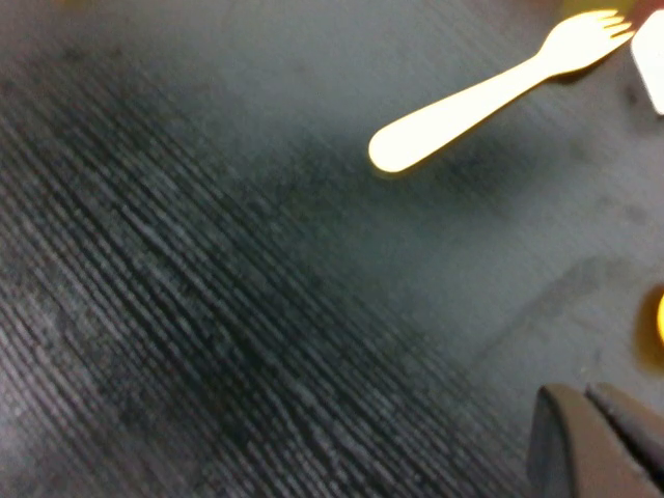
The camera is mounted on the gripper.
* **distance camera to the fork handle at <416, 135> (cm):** 32
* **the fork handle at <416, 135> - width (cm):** 2
